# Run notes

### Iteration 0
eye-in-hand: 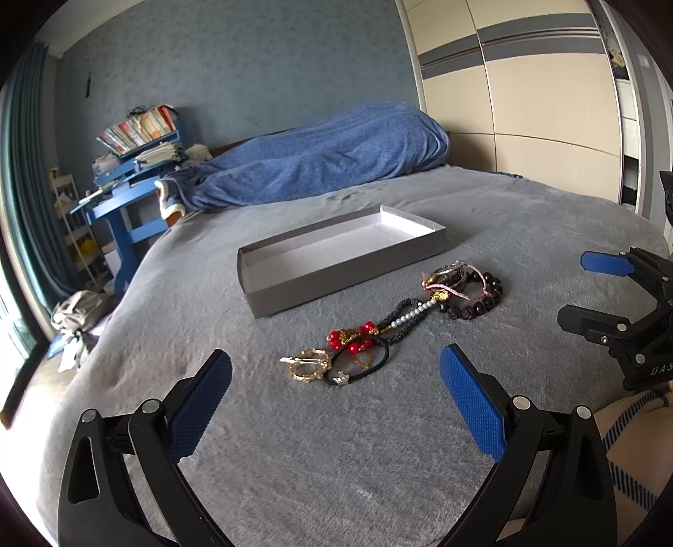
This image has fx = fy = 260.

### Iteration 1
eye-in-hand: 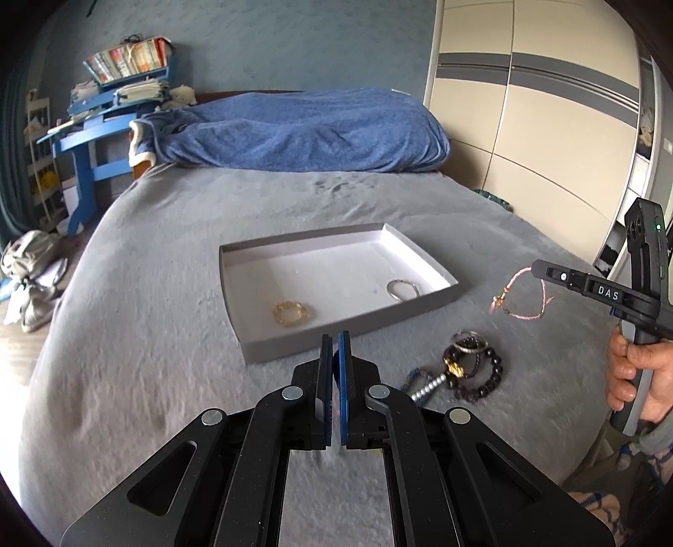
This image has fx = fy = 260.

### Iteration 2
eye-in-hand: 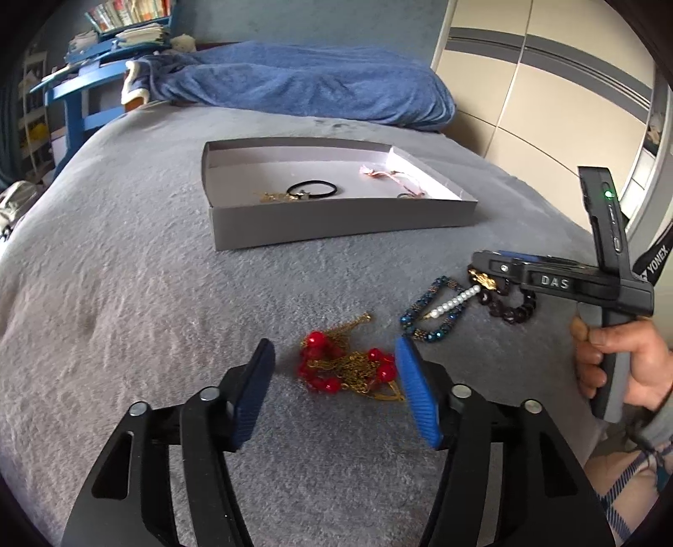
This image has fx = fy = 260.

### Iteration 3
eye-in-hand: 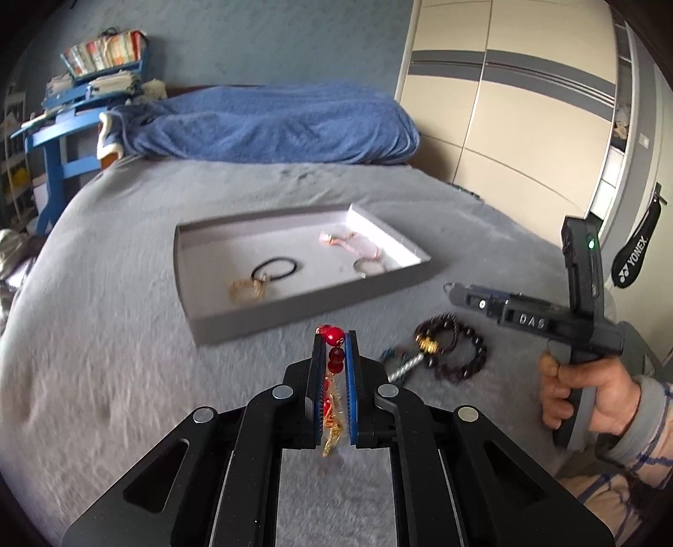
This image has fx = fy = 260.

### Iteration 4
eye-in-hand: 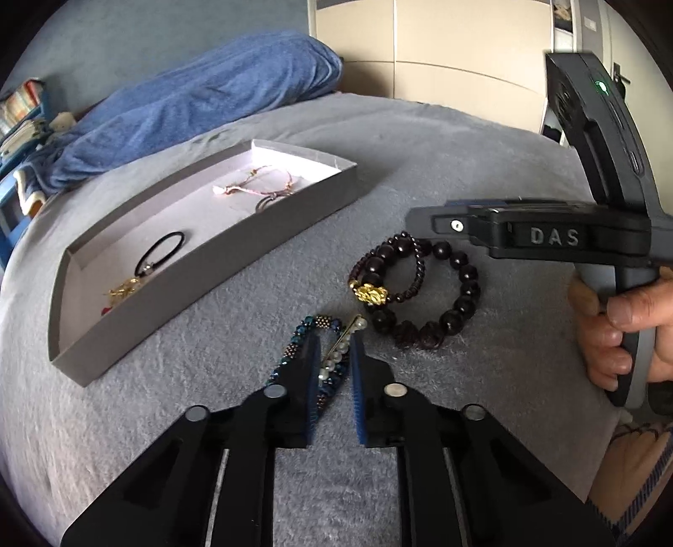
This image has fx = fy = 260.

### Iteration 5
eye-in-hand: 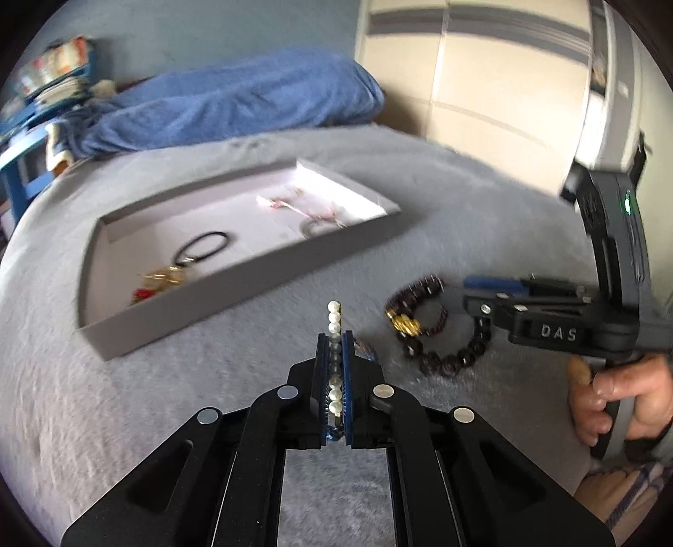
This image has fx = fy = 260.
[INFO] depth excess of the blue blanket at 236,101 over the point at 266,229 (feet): 1.5
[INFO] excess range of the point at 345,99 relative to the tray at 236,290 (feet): 2.2
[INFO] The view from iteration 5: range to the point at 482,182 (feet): 1.7
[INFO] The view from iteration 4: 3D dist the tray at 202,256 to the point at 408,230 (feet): 0.4
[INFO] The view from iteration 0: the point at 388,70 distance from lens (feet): 5.2
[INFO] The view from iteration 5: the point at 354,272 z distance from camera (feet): 0.7
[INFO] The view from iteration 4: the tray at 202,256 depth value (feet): 0.5
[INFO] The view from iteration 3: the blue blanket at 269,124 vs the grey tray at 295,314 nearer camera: grey tray
